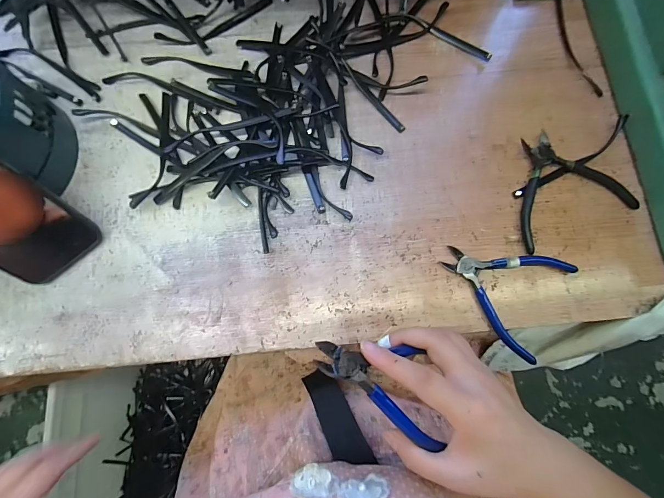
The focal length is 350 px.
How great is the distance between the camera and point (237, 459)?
1.201ft

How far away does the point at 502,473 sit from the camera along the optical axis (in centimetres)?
20.7

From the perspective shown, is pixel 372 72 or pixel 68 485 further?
pixel 68 485

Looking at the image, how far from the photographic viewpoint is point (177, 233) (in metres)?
0.358

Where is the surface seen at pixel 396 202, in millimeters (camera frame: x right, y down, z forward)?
(67, -48, 354)

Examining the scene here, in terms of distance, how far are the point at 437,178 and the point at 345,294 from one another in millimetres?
154

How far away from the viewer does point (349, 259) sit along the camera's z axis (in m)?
0.345

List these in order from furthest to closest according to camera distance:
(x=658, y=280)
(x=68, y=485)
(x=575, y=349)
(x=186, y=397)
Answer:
(x=186, y=397) > (x=68, y=485) > (x=575, y=349) > (x=658, y=280)

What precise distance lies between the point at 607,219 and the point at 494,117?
156 millimetres

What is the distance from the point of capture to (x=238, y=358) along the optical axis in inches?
21.00

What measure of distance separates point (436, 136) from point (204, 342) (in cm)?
31.5

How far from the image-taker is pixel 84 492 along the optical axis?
0.808 meters

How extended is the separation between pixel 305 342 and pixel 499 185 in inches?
10.02

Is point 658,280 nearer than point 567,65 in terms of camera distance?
Yes

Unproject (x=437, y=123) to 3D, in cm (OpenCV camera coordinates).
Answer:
(11.4, -13.5, 36.8)

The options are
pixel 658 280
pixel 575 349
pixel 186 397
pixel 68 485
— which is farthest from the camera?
pixel 186 397

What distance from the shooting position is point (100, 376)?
2.803ft

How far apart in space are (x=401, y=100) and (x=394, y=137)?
0.046m

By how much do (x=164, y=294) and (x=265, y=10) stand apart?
13.53 inches

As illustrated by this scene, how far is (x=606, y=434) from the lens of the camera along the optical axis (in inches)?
37.98

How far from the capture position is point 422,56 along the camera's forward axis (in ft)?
1.262

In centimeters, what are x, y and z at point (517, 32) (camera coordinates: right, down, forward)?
(21.3, -24.9, 38.7)

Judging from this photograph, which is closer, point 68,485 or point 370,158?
point 370,158
